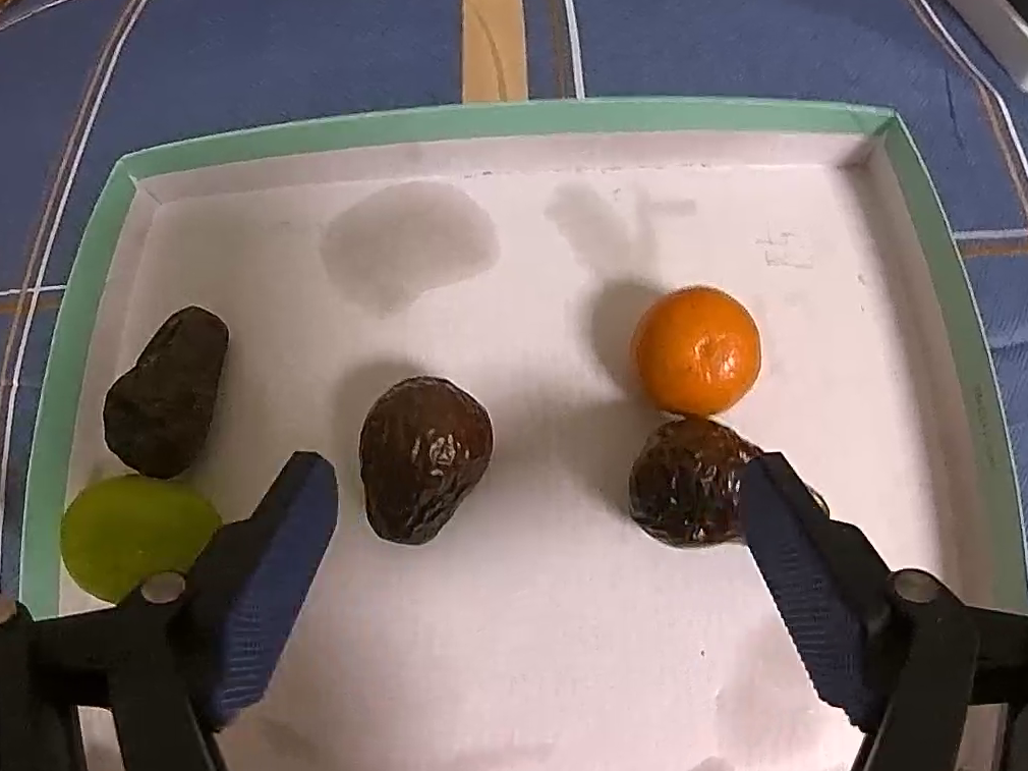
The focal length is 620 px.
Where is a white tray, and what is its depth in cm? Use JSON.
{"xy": [67, 369], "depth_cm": 16.5}
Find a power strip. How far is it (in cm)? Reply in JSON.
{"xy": [993, 2], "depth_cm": 23.4}
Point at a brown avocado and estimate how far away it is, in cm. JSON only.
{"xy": [425, 457], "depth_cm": 14.4}
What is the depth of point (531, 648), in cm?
14.8
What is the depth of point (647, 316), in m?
0.17
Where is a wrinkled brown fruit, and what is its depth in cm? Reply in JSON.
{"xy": [685, 482], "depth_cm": 14.0}
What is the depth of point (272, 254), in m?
0.20
